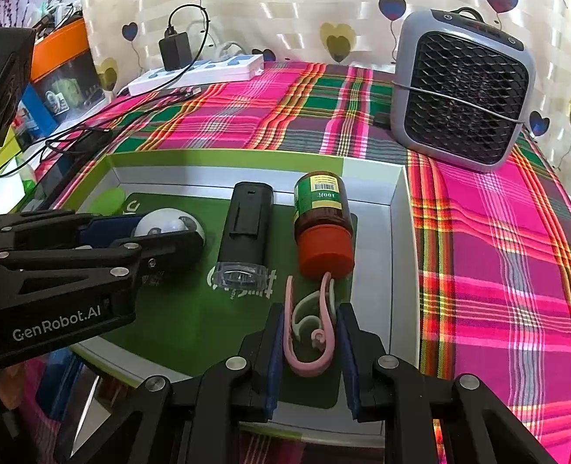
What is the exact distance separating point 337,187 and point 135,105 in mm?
401

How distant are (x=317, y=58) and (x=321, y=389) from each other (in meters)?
0.47

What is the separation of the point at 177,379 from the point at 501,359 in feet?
0.56

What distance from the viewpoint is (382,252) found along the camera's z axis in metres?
0.15

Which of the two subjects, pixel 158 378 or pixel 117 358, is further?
pixel 117 358

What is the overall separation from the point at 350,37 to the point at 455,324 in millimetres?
432

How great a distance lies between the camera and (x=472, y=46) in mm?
119

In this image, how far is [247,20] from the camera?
1.171 ft

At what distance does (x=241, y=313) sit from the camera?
0.13 m

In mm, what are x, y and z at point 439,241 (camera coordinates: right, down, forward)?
(97, 5, 151)

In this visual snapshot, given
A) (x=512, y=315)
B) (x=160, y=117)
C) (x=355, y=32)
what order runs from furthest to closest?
(x=355, y=32) → (x=160, y=117) → (x=512, y=315)

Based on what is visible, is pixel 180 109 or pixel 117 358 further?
pixel 180 109

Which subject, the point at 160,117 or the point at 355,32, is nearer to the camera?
the point at 160,117

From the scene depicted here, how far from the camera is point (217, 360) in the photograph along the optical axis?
11.7cm

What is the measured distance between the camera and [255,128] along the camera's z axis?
247 millimetres

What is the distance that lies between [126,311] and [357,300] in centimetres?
10.8

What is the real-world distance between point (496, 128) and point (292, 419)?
23.6 centimetres

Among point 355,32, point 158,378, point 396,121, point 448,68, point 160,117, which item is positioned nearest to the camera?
point 158,378

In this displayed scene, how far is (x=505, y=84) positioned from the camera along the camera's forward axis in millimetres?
124

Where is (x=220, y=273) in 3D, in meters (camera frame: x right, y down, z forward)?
(-0.032, 0.020, 0.130)

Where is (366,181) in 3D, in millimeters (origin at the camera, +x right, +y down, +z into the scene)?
(50, -32, 161)

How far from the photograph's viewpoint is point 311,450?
8.8cm

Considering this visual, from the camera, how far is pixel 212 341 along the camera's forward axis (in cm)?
12.4
